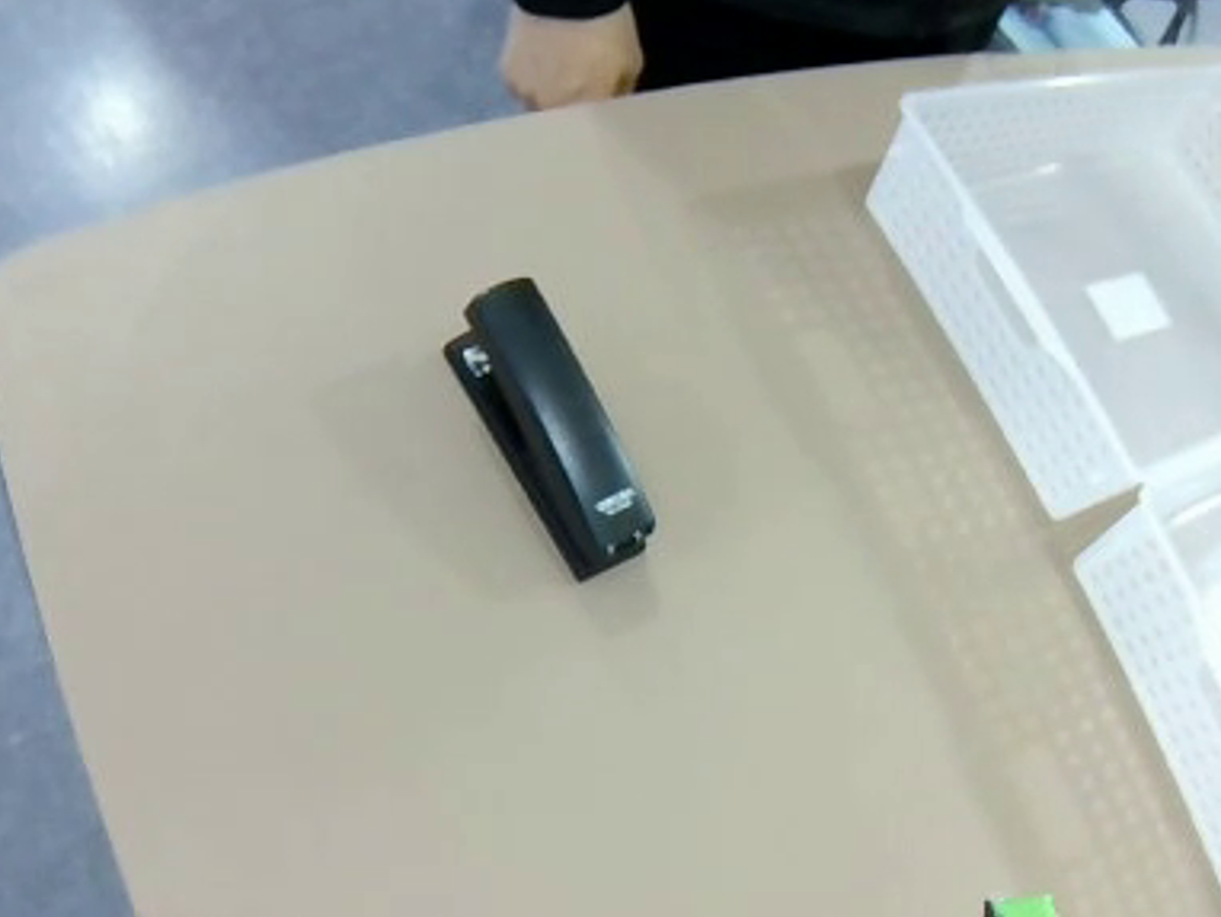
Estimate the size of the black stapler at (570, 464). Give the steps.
Physical span ≈ 11.7 cm
Edge pixels: (478, 299), (625, 561)
Apparent span = √((625 - 478)² + (561 - 299)²) = 300 px
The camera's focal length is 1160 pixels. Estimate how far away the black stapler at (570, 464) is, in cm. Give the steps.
Distance from the camera = focal length · physical span / apparent span = 1160 · 11.7 / 300 = 45.2 cm
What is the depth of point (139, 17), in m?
1.637
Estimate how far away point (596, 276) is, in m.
0.516
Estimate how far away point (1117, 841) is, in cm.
48.0
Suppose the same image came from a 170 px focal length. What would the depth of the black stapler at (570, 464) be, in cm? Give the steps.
Distance from the camera = focal length · physical span / apparent span = 170 · 11.7 / 300 = 6.6 cm
